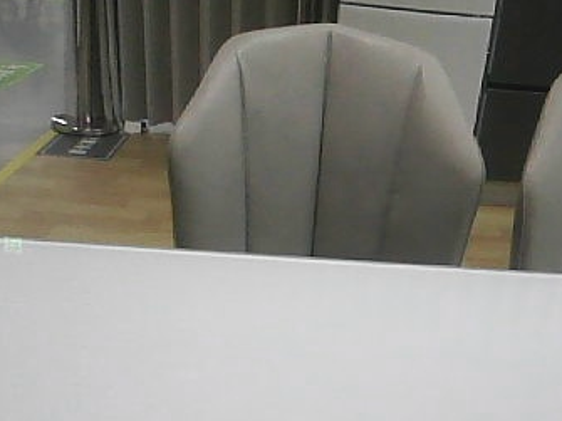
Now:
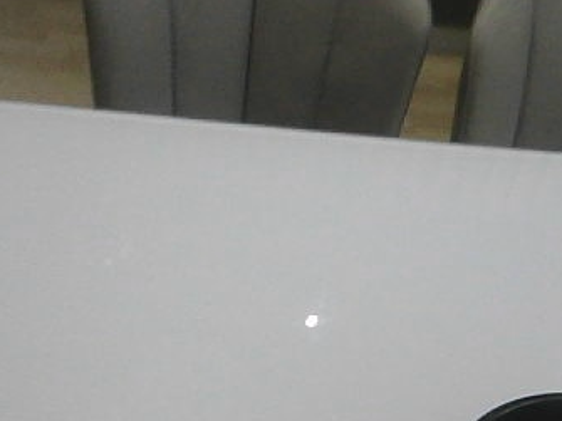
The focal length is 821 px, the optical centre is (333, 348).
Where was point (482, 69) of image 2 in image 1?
[535, 210]
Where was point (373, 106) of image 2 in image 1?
[432, 247]
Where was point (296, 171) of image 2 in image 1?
[364, 301]
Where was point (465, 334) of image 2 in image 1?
out of view
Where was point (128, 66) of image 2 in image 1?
[207, 218]
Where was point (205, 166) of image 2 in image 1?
[280, 298]
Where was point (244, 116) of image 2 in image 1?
[311, 261]
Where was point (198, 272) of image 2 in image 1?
[276, 390]
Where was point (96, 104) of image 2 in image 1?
[177, 253]
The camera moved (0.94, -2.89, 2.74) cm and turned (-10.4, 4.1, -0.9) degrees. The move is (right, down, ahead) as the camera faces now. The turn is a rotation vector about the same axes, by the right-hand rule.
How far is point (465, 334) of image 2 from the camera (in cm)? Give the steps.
Same point in image 1: out of view, so can't triangulate
Depth ~ 61.2 cm
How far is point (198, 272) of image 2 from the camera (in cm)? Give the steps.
Same point in image 1: (276, 390)
Lens distortion: small
With the camera's turn undone = (276, 390) rotated by (10.4, -4.1, 0.9) degrees = (216, 239)
Shift in y = 239 - 272 = -33 px
Pixels from centre = 239 - 348 = -109 px
Depth = (focal length * move down - pixels from centre * move ahead) / shift = (821 * (-2.89) - (-109) * 2.74) / (-33) = (-2372.69 - (-298.66)) / (-33) = -2074.03 / (-33) = 62.8 cm
